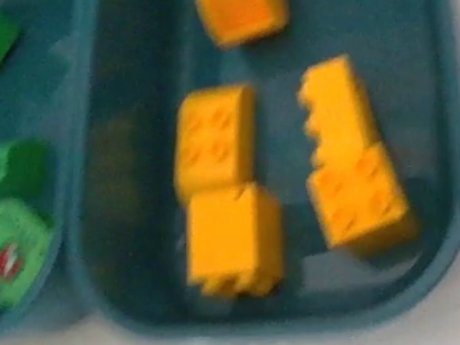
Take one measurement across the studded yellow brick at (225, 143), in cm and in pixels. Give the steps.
Actual span ≈ 3.7 cm
Endpoints: (177, 143), (253, 143)
Span in pixels = 253 − 177 = 76 px
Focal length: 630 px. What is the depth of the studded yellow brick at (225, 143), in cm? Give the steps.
Distance = focal length × actual span ÷ span in pixels = 630 × 3.7 ÷ 76 = 30.7 cm
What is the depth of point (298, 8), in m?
0.332
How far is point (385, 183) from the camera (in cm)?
24.6
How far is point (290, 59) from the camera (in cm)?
32.4
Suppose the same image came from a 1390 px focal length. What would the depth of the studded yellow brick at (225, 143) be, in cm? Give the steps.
Distance = focal length × actual span ÷ span in pixels = 1390 × 3.7 ÷ 76 = 67.7 cm
